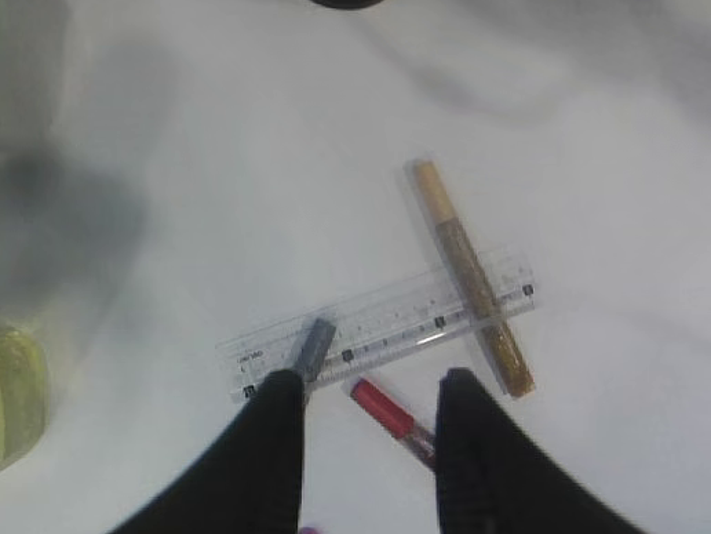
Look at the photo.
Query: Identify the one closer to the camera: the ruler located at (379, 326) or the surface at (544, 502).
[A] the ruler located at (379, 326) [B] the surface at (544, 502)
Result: [B]
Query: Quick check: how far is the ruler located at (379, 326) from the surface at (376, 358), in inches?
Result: 0.6 inches.
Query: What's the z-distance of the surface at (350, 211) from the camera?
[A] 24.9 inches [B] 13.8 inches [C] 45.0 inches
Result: [B]
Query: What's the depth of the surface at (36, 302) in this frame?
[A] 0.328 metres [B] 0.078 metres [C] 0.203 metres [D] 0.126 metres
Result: [A]
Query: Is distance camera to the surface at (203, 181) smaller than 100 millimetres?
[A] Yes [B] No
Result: [B]
